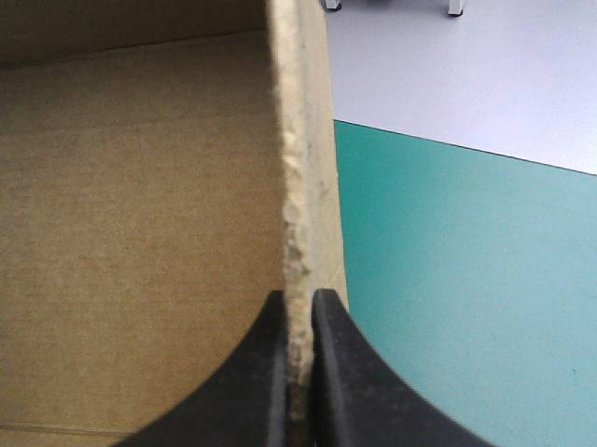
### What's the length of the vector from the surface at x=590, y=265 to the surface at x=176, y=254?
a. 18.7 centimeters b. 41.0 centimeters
b

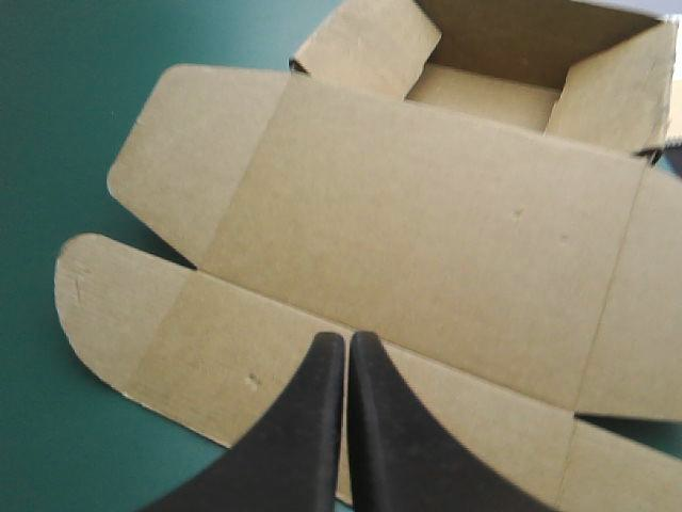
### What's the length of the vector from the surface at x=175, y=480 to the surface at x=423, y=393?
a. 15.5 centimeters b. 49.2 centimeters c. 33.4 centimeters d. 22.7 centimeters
a

